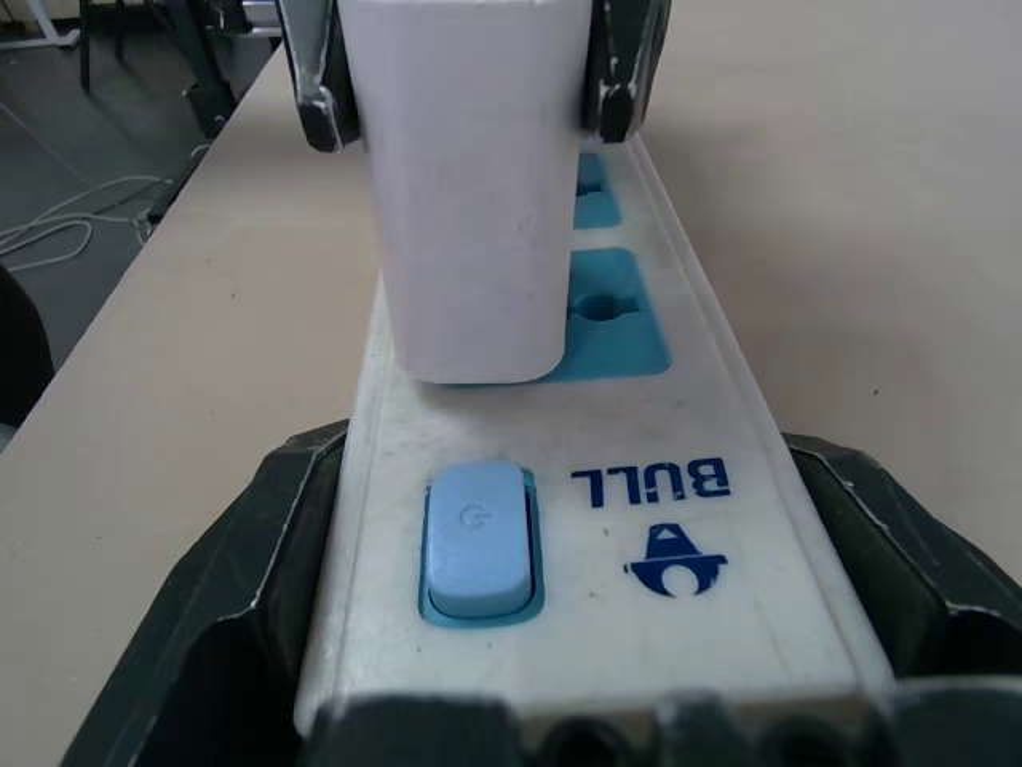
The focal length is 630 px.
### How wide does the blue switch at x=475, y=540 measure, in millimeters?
Approximately 11 millimeters

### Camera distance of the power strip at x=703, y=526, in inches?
Approximately 2.7 inches

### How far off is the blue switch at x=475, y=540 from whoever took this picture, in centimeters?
Approximately 6.8 centimeters

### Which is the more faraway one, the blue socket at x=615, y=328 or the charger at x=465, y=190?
The blue socket

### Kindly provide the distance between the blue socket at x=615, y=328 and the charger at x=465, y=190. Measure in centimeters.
Approximately 3.4 centimeters

